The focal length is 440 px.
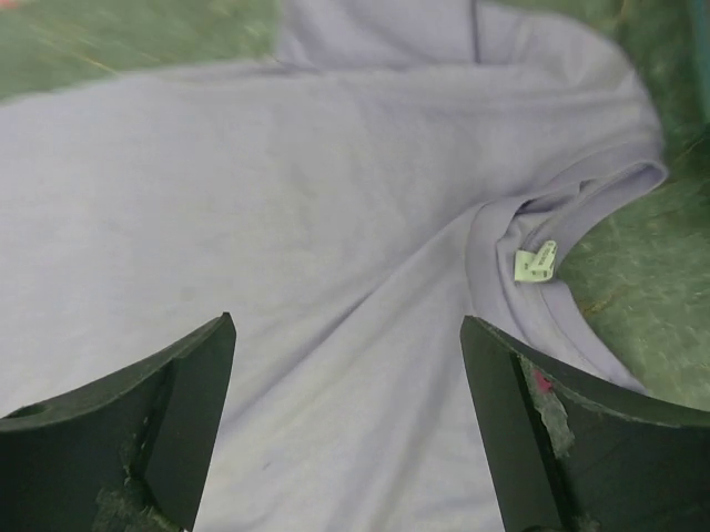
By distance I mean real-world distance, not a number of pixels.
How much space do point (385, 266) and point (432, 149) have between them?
9.0 cm

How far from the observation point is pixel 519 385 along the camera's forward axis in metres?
0.099

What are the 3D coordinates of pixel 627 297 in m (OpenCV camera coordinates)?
(0.174, 0.019, 0.273)

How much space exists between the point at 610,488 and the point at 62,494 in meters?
0.081

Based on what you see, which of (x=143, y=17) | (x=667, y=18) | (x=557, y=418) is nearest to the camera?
(x=557, y=418)

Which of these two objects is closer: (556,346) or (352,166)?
(556,346)

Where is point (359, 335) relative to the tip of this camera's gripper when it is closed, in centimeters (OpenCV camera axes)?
(0.7, 2.9, 16.7)

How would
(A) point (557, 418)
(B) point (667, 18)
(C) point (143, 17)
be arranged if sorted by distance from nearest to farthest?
(A) point (557, 418), (B) point (667, 18), (C) point (143, 17)

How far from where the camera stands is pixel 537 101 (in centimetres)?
29.0

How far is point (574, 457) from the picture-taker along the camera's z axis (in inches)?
2.98

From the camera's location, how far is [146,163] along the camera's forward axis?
1.213 ft

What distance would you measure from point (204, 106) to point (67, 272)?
195mm

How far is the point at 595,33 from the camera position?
0.927ft

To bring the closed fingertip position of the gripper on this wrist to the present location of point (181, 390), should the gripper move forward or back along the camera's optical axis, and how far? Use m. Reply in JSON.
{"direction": "back", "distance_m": 0.046}

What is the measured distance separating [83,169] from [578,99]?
40.6 centimetres

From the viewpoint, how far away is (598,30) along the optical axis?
28.2cm

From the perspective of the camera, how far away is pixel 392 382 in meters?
0.309

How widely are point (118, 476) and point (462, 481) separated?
0.270m

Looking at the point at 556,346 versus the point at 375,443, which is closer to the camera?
the point at 556,346

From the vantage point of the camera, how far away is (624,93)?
277 mm

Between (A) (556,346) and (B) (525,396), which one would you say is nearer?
(B) (525,396)

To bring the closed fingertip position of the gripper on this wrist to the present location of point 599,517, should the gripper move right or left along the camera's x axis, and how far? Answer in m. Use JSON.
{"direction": "right", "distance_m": 0.043}

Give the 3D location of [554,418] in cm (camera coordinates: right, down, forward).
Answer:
(3.9, 2.9, 8.3)

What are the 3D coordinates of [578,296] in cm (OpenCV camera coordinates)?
(14.7, 1.9, 28.0)

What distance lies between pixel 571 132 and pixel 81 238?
0.405 metres

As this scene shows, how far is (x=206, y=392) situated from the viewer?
121mm

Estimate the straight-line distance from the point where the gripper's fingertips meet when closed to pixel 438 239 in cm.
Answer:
17.2
